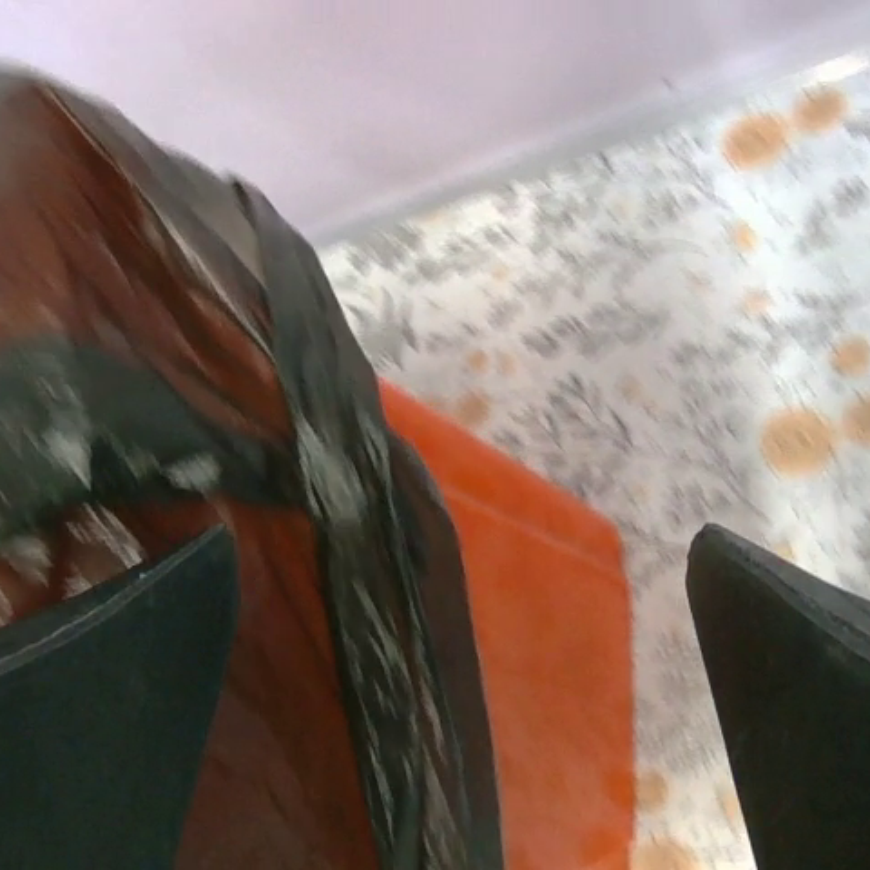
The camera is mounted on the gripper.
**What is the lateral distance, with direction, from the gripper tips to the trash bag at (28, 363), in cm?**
Maybe 8.1 centimeters to the left.

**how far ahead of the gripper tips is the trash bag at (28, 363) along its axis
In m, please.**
Approx. 0.022 meters.

